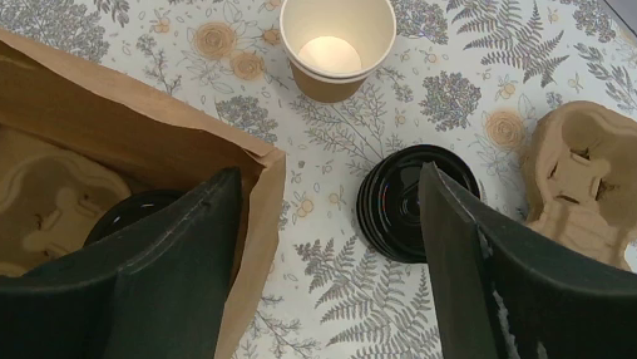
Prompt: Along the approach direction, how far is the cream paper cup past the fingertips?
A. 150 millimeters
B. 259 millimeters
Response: B

